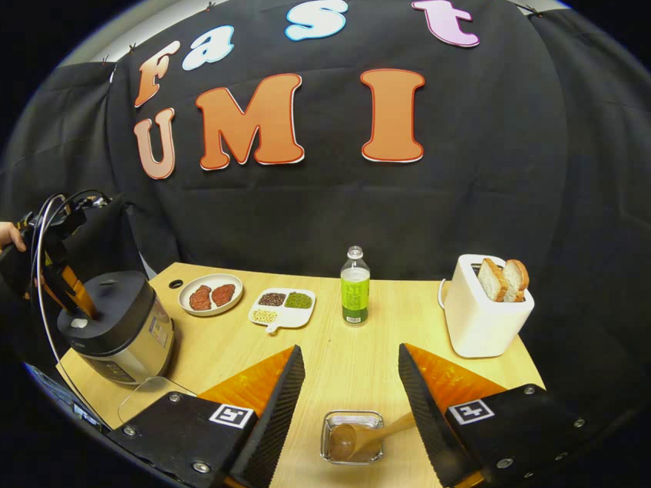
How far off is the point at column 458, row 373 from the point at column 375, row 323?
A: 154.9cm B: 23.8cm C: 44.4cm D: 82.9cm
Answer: C
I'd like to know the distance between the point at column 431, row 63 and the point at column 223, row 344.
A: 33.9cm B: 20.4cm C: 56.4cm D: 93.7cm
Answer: D
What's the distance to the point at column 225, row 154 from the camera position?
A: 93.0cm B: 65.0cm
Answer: B
